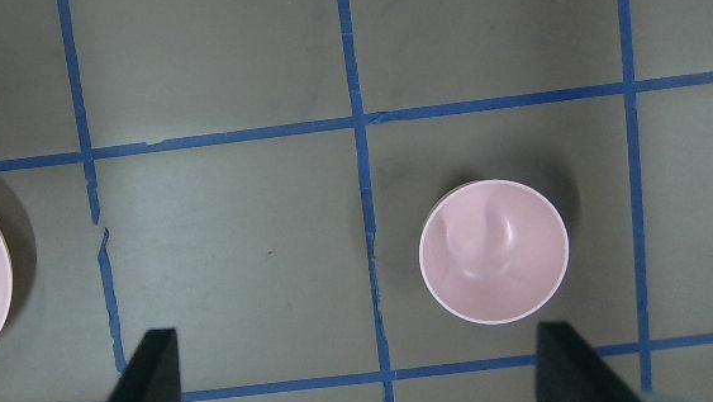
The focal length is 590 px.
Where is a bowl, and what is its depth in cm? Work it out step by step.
Location: (494, 245)
Endpoints: (419, 252), (567, 252)
Size in the image = 567 - 419 = 148 px
Real size: about 11.9 cm
Depth = focal length * real size / size in the image = 590 * 11.9 / 148 = 47.4 cm
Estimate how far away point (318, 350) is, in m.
0.542
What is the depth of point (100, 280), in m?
0.538
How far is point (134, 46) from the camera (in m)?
0.516
